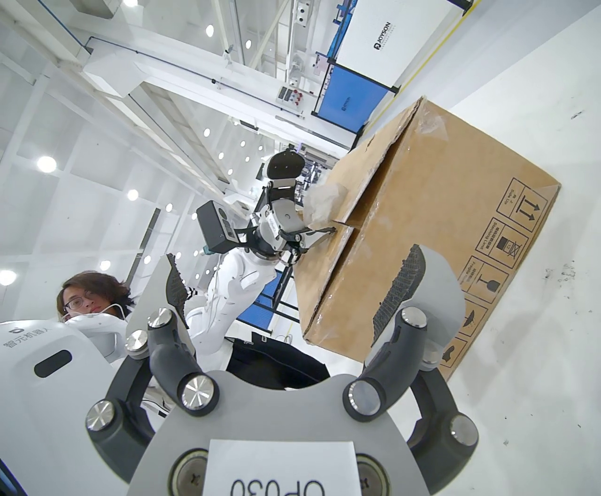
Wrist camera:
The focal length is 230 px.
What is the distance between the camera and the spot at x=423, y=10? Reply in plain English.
Somewhere near 2.04 metres.

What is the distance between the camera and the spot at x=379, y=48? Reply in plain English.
Somewhere near 2.67 metres.

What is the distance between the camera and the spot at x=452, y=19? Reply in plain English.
Somewhere near 1.91 metres.

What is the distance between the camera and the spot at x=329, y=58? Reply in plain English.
Somewhere near 3.18 metres.

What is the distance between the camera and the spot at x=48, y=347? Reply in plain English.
Somewhere near 0.33 metres.

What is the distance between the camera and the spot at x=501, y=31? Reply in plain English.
Somewhere near 1.19 metres.

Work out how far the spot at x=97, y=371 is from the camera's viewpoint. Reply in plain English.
Estimated at 0.37 metres.

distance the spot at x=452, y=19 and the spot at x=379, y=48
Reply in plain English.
Best guess: 0.94 metres.

